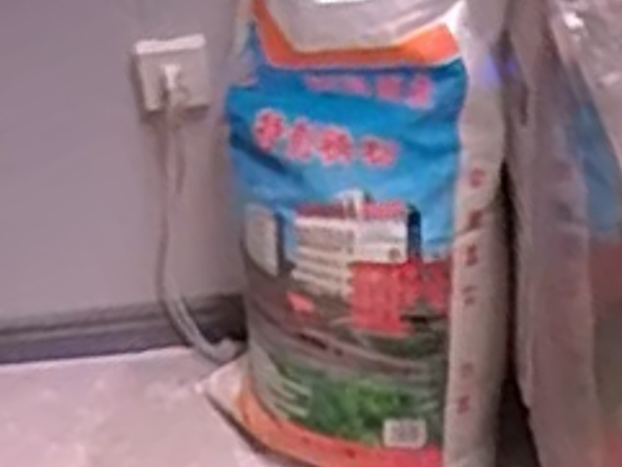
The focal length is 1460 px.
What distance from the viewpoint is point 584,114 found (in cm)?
161.5

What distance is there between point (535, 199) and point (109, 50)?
1.873 ft

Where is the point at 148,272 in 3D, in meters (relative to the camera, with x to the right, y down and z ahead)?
(-0.231, 0.055, 2.073)

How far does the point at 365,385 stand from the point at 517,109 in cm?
39.5

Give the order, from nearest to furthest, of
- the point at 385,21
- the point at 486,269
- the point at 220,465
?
the point at 385,21, the point at 486,269, the point at 220,465

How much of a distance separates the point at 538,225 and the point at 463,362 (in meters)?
0.203

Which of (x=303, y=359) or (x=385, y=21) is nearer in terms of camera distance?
(x=385, y=21)

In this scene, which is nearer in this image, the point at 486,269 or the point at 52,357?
the point at 486,269

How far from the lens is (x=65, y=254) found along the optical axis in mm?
2054

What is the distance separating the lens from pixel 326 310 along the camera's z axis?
5.904ft

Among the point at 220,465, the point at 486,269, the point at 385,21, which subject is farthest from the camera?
the point at 220,465

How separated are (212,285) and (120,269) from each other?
5.24 inches

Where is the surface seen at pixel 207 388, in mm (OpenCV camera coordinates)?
(-146, 219, 2071)

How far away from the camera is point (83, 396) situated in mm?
2099

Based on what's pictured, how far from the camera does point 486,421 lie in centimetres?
182.4

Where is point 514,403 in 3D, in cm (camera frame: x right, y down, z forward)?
(25.2, 21.1, 180.9)

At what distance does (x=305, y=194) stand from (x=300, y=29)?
23.3cm

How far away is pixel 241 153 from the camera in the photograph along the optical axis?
6.077 ft

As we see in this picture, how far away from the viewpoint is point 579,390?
178.3cm

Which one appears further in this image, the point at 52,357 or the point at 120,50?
the point at 52,357

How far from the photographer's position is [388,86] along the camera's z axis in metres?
1.590

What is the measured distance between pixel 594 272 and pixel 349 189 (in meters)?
0.305

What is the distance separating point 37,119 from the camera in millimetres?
1913
